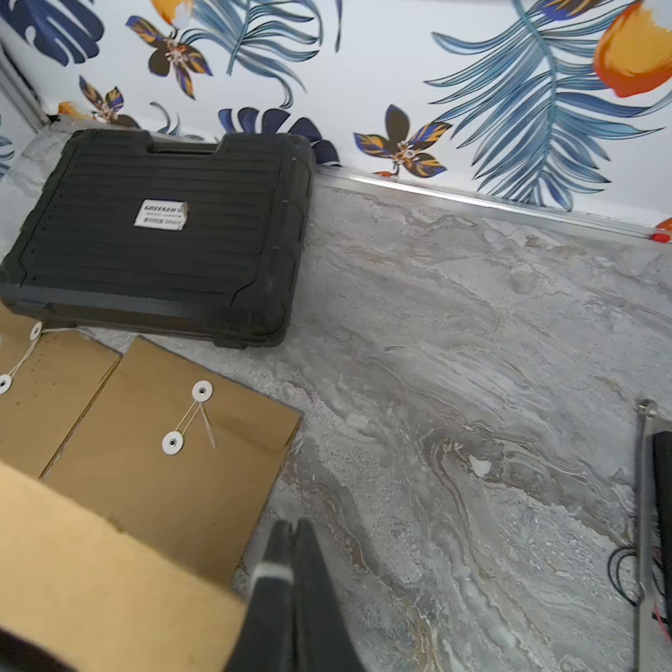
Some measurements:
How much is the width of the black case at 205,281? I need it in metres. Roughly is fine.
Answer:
0.36
